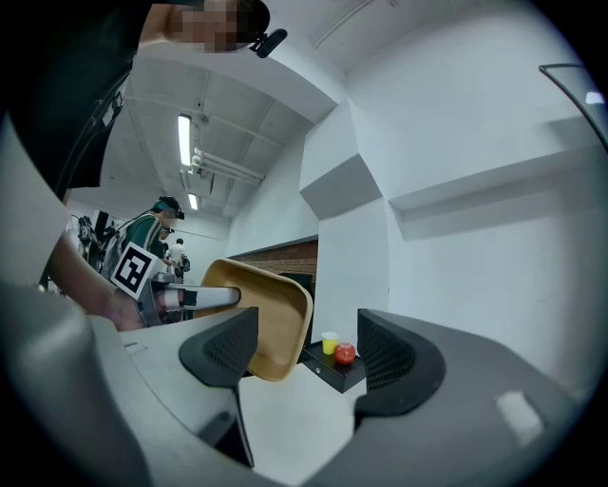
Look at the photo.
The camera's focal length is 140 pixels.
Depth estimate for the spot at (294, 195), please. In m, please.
1.33m

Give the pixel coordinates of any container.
(267, 320)

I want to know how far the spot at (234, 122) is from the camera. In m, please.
1.65m

